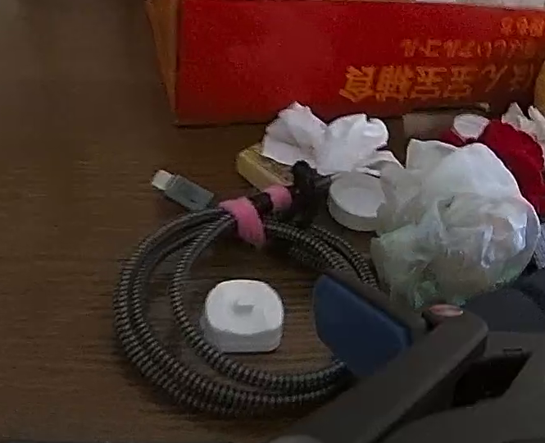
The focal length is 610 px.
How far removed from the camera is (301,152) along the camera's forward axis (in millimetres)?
262

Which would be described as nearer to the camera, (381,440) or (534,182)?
(381,440)

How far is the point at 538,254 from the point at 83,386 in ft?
0.58

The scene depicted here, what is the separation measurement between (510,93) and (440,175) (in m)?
0.18

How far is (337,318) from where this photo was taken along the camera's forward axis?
0.13m

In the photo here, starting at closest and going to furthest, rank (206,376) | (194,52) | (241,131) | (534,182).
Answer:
(206,376) < (534,182) < (194,52) < (241,131)

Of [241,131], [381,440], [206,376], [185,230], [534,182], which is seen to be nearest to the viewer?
[381,440]

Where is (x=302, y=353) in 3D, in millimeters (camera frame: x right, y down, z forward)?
(12, 46, 211)

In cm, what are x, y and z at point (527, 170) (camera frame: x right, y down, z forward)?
(11.3, -1.8, 25.3)

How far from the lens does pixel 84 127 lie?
0.30 metres

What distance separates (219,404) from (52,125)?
0.18 metres

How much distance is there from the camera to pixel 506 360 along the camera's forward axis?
9.2 centimetres

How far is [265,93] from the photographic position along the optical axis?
0.30 meters

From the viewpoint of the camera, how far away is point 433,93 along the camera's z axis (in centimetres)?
33.4

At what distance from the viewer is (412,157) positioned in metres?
0.22

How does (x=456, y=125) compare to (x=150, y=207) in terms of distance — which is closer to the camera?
(x=150, y=207)

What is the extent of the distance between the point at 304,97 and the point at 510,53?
13.1cm

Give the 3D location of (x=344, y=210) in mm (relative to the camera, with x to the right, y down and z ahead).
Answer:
(30, -4, 257)

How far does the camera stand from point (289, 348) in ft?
0.69

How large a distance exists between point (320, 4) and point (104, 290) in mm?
163

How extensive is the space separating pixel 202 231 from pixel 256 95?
0.324 feet

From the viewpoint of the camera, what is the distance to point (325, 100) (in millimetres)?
316

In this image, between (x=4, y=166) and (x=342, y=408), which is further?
(x=4, y=166)
